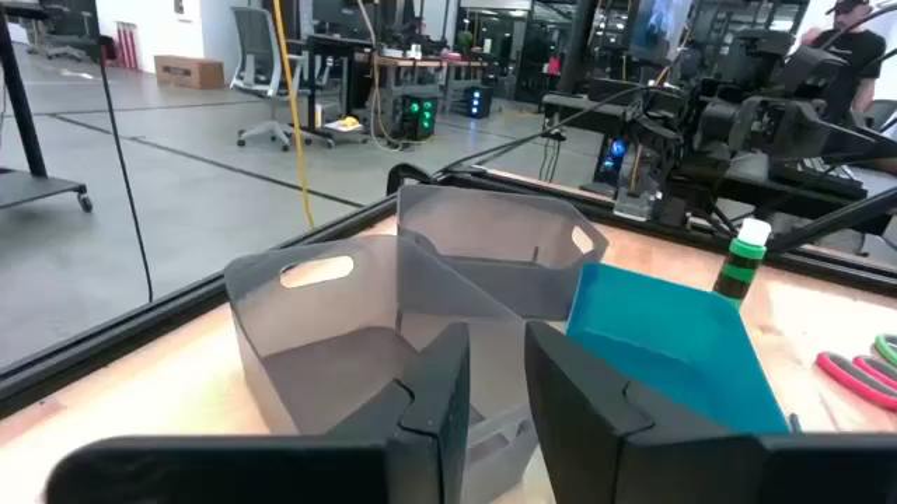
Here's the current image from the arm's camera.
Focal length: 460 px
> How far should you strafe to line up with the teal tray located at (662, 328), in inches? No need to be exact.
It's 7 inches to the right.
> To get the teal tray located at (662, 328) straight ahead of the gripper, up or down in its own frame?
It's down in the gripper's frame.
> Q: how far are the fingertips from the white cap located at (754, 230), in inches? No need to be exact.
Around 15 inches, I'd say.
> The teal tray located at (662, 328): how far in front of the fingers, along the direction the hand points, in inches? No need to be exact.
10 inches forward.
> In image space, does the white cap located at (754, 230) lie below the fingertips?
No.
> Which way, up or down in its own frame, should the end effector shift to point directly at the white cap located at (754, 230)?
Move the gripper down.
